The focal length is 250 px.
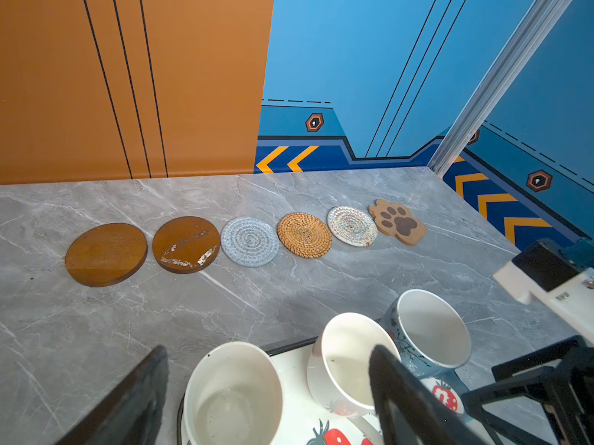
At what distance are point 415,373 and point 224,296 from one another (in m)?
0.26

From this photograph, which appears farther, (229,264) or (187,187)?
(187,187)

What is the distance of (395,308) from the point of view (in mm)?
303

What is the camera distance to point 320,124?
0.60 m

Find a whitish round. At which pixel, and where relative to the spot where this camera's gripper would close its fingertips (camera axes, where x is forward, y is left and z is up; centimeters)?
[351, 225], offset (44.1, -12.1, 4.4)

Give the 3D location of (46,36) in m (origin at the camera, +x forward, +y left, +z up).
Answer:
(0.319, 0.364, 0.254)

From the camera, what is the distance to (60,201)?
405mm

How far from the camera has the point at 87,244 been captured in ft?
1.16

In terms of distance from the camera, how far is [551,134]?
0.62 metres

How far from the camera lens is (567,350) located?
0.831ft

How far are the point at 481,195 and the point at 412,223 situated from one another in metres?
0.31

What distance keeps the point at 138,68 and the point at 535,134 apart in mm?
851

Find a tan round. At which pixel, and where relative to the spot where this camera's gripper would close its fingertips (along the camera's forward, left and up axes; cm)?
(304, 234), offset (39.3, -2.2, 2.7)

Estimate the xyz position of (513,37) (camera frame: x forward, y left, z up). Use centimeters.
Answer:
(63.1, -49.6, 40.1)

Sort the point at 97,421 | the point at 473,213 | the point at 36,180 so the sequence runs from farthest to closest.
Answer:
the point at 473,213 → the point at 36,180 → the point at 97,421

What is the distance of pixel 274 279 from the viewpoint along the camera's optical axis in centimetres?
41.1

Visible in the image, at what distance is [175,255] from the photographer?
0.38m

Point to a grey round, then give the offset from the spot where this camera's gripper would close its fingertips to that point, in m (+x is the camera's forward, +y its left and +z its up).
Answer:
(249, 241), offset (0.348, 0.076, 0.018)

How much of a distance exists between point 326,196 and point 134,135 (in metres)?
0.42

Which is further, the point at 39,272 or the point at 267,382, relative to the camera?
the point at 39,272
